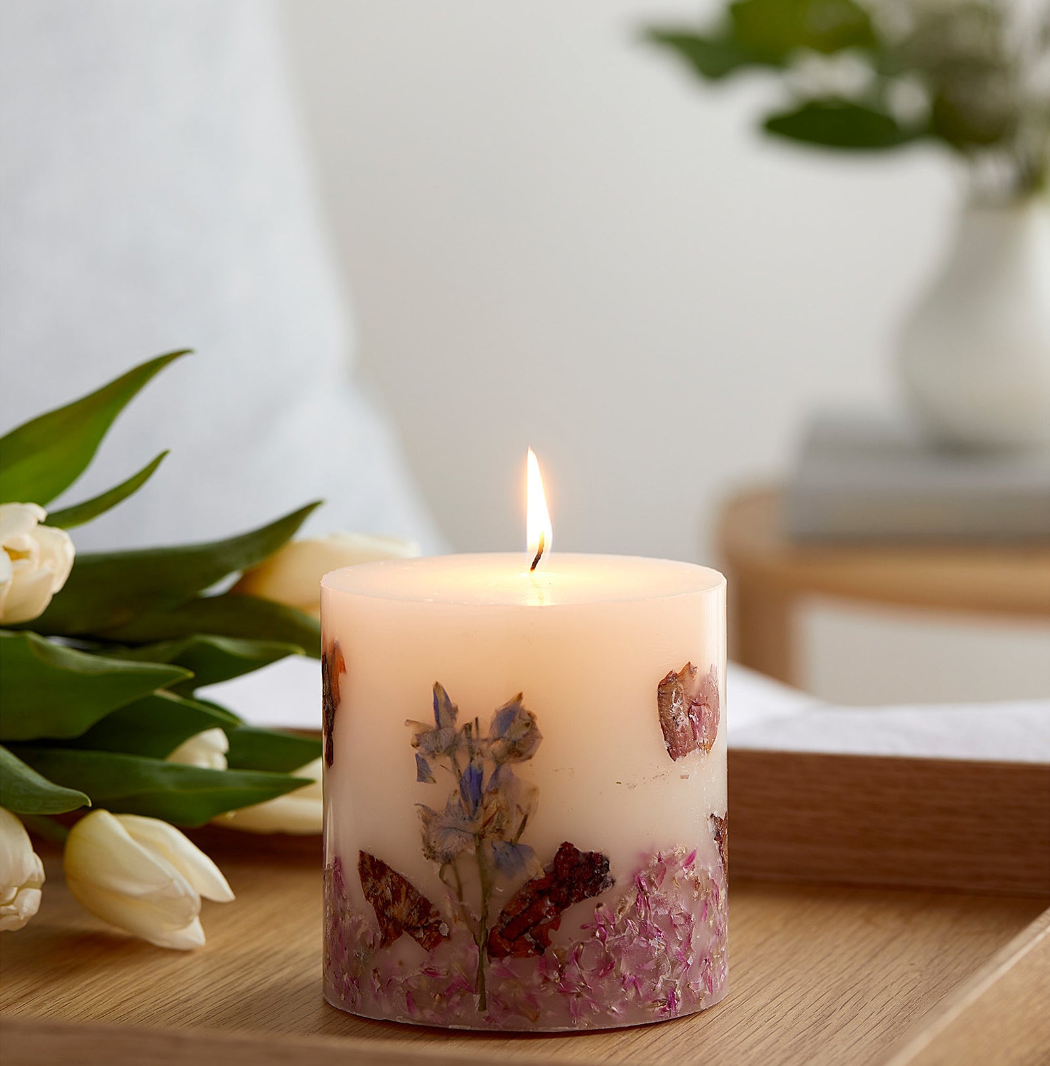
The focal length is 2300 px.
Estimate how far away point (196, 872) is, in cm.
60.2
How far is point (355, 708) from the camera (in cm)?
56.5
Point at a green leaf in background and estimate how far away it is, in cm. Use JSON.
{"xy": [157, 784], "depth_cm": 61.4}
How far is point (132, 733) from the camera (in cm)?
63.9
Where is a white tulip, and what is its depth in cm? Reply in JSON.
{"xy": [313, 565], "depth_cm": 65.9}
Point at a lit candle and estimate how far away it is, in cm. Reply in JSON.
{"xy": [526, 789], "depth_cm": 54.4}
